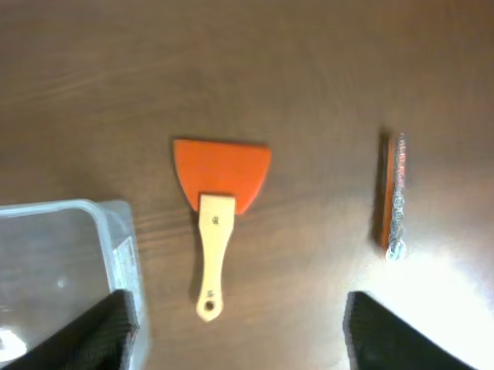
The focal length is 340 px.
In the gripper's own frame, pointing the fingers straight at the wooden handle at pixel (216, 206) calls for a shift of 2 cm left and 9 cm down.
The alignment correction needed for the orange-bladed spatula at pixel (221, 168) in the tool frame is 2 cm left and 6 cm down.
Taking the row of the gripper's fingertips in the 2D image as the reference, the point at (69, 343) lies below it.
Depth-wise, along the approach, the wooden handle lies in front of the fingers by 23 cm.
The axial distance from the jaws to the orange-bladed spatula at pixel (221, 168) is 24 cm.
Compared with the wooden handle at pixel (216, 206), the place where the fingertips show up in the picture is lower.
